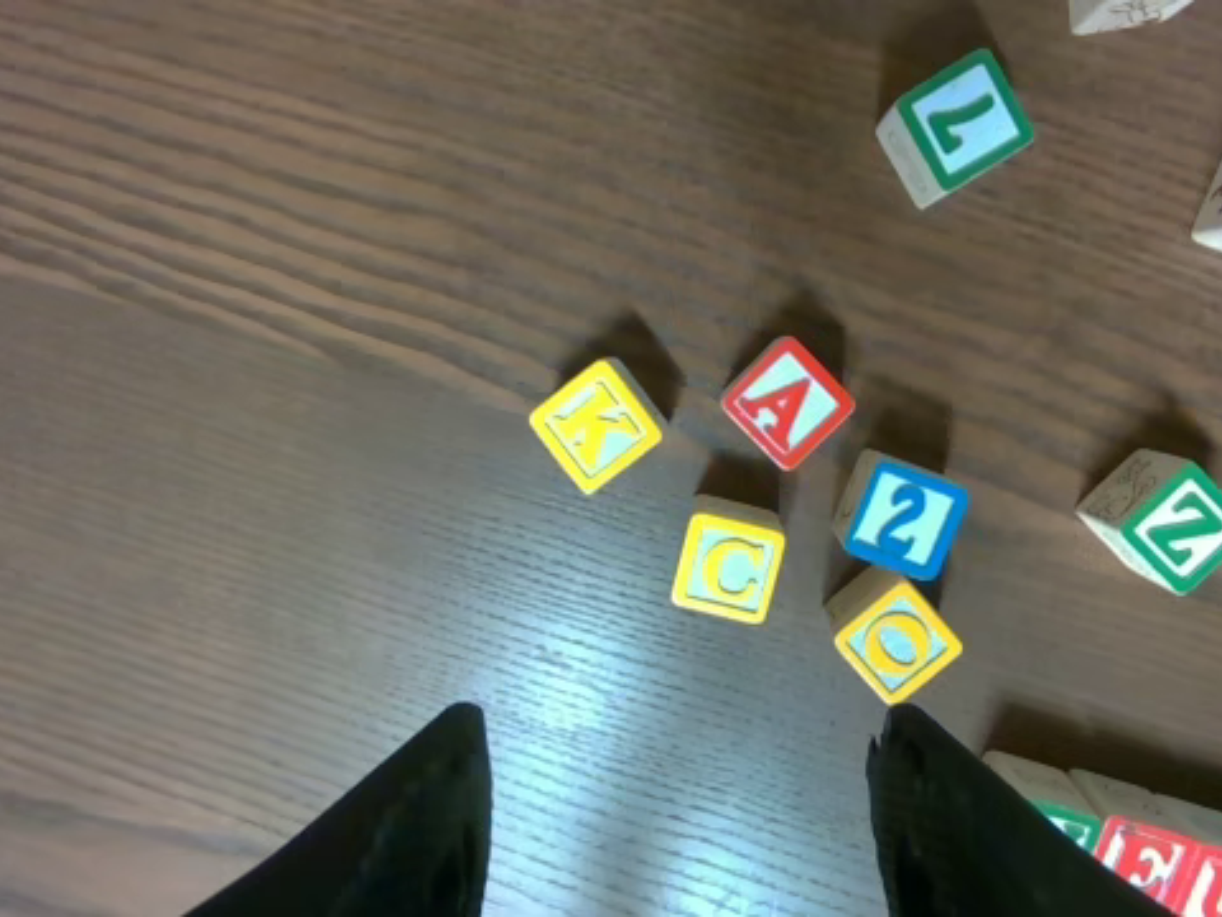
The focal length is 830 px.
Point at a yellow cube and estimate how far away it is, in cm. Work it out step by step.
Position in the image: (596, 421)
Edges: (553, 457), (643, 390)
Span in pixels = sqrt((643 - 553)^2 + (457 - 390)^2) = 112 px
Actual span: about 3.4 cm
Distance = focal length * actual span / span in pixels = 830 * 3.4 / 112 = 25.2 cm
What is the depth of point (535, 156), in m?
0.267
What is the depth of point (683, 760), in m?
0.294
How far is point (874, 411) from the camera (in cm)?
27.3
